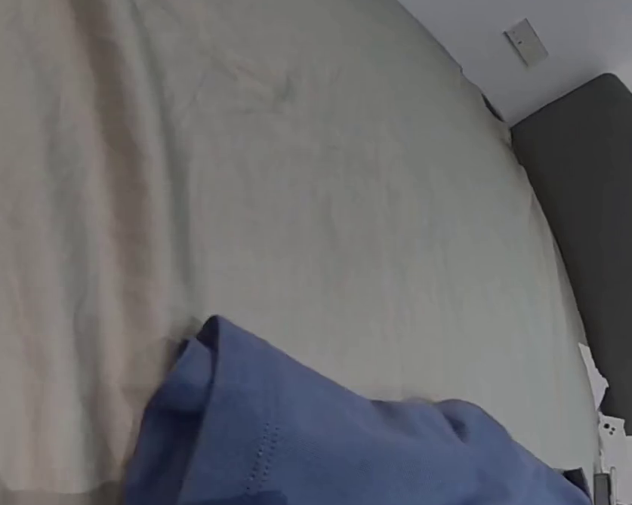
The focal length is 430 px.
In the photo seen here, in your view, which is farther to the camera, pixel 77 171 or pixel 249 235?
pixel 249 235

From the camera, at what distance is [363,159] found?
0.305 m

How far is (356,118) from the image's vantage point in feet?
1.108

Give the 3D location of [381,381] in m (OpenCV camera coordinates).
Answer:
(0.033, 0.061, 0.203)

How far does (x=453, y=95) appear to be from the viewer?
85.5cm

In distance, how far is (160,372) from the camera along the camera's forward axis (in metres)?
0.116

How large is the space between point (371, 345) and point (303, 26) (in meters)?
0.304

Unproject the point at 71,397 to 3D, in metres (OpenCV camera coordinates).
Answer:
(-0.062, 0.036, 0.093)

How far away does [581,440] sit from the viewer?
599 mm

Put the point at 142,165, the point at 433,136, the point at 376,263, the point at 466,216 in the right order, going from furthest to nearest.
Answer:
the point at 433,136
the point at 466,216
the point at 376,263
the point at 142,165

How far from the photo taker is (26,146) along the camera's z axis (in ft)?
0.377

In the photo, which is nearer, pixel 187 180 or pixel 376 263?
pixel 187 180

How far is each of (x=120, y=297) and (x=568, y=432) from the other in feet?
2.083

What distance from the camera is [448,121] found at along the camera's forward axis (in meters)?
0.648

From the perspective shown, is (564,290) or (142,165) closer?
(142,165)

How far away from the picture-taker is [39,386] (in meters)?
0.087

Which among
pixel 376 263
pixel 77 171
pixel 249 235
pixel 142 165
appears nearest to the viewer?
pixel 77 171

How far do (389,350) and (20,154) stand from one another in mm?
188

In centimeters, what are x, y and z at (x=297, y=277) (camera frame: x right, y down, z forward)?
(-0.8, 1.1, 18.7)

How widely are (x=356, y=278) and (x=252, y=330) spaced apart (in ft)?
0.281

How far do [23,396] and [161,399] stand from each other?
0.040m

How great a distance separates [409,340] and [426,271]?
75mm

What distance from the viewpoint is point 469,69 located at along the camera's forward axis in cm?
138.0
